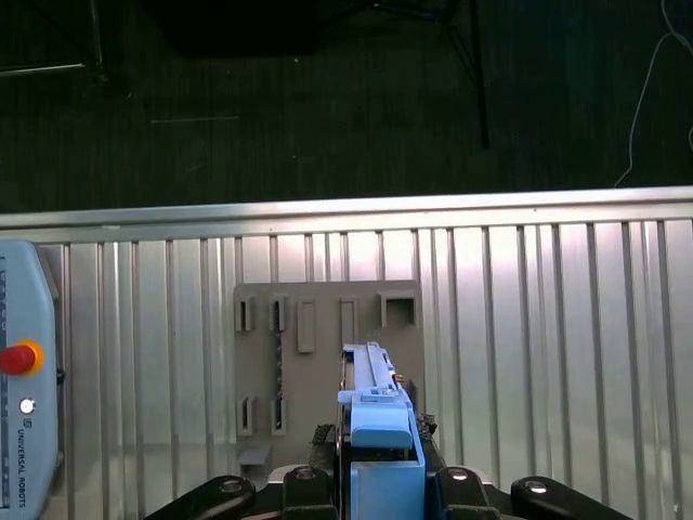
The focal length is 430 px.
1. What's the camera's distance to the spot at pixel column 583, row 225, in metres?
0.481
2. The spot at pixel column 278, row 131 vs the spot at pixel column 676, row 376: how much deeper into the scene is the first, in metres?
0.814
3. Please report the distance between the lens and the spot at pixel column 672, row 313. Use metres.
0.476
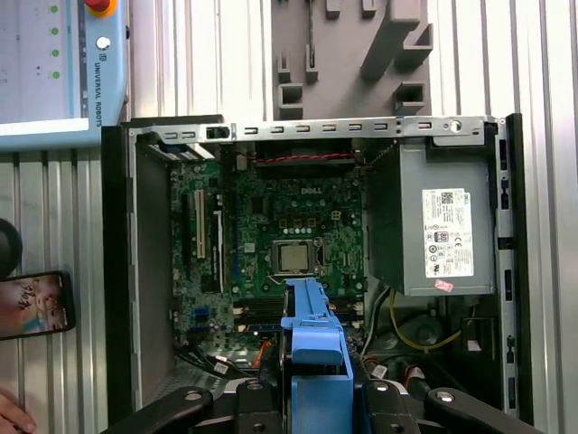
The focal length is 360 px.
4. What's the camera's distance to the spot at pixel column 151, row 415, in metres?
0.097
5. The spot at pixel column 89, row 80 vs the spot at pixel column 393, row 139: how much deeper into the scene is the first, in metres?
0.119
6. Please report the distance between the lens and the spot at pixel column 339, row 382. Use metres.
0.124
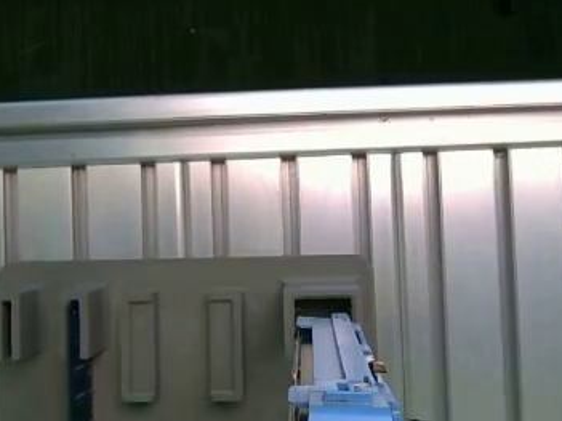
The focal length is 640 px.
7. What's the camera's distance to the spot at pixel column 168, row 341, in metres?
0.347
8. The spot at pixel column 477, row 66 vs the spot at pixel column 32, row 396: how much deeper into the scene is the first, in metres?
0.787
9. Please report the distance between the lens and the spot at pixel column 109, row 112. Use metres.
0.357
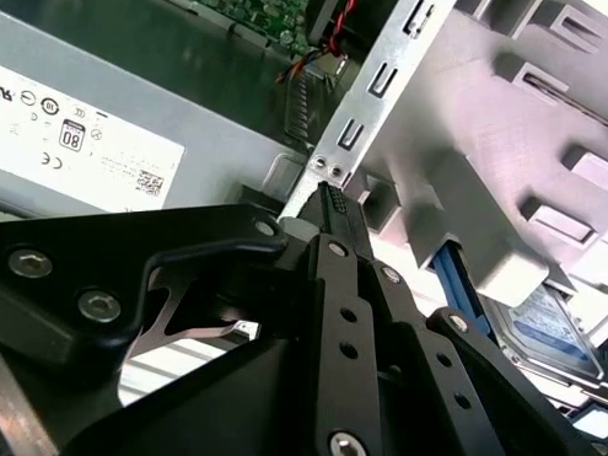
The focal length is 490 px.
10. What's the camera's distance to the spot at pixel column 386, row 395, in metres?
0.091
11. The spot at pixel column 494, row 82 vs the spot at pixel column 17, row 110: how much deeper into the scene is the first, in metres?
0.147
12. Please report the distance between the lens and the spot at pixel column 391, row 160. Use metres.
0.362
